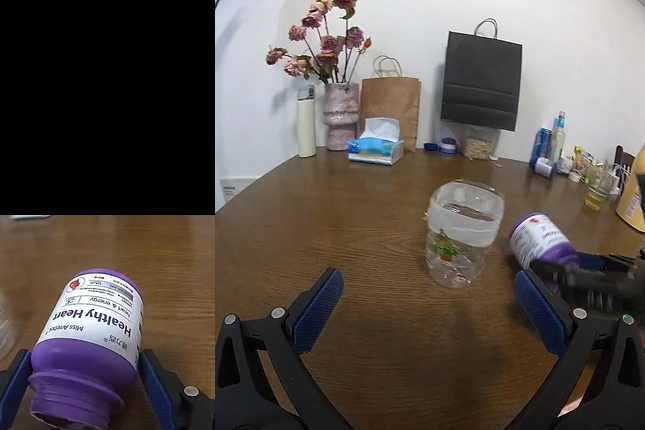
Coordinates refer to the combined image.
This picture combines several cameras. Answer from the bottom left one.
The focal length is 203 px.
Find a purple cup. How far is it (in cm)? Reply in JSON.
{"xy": [93, 338], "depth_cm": 9.7}
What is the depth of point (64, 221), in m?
0.422
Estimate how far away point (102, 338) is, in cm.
9.7
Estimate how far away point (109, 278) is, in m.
0.129
